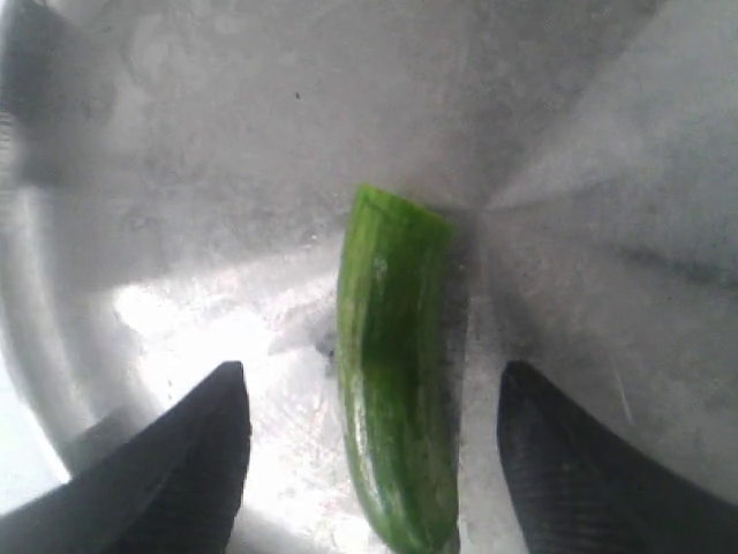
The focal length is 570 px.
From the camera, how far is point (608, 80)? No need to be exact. about 14 centimetres
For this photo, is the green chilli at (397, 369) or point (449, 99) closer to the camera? the green chilli at (397, 369)
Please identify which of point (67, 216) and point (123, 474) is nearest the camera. point (123, 474)
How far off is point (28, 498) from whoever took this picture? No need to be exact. about 16 centimetres
